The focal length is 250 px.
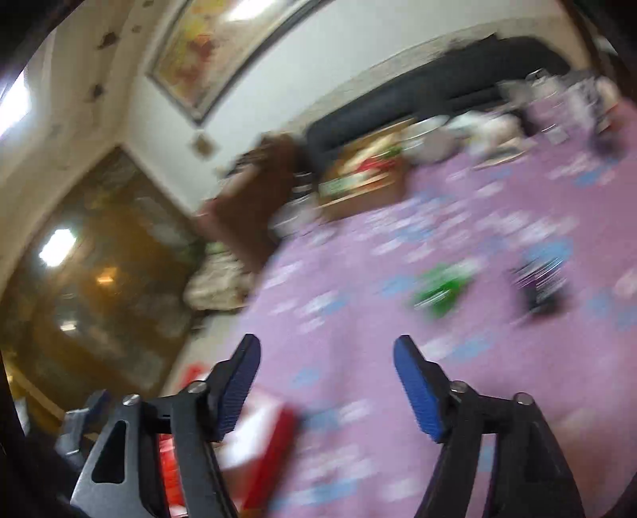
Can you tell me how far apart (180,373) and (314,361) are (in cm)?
278.0

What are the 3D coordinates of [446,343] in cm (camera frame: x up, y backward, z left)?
(-5.8, -18.3, -10.3)

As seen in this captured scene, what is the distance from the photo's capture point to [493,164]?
0.895 ft

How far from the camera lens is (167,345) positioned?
2496 mm

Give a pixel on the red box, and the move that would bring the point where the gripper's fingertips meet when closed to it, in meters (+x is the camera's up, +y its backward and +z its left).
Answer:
(275, 438), offset (-0.116, -0.059, 0.047)

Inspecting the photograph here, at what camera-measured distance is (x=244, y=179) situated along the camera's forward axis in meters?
1.32

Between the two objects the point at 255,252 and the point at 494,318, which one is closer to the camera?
the point at 494,318

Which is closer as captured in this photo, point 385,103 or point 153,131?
point 385,103

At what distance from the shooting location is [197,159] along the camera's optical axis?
2.22 m

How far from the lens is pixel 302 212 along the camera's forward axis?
40.9 centimetres

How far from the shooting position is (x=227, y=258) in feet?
7.34

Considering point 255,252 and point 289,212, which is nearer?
point 289,212

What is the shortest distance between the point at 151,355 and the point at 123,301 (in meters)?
0.74

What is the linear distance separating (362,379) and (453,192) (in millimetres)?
268

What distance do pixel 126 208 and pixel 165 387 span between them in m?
2.29

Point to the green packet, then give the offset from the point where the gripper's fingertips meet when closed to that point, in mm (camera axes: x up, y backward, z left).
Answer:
(442, 289), offset (23, -76, -106)

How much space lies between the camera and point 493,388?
13.3 centimetres

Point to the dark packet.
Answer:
[544,285]

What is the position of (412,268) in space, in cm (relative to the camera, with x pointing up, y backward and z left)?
(0.6, -26.0, -9.7)

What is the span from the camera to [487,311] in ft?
0.57
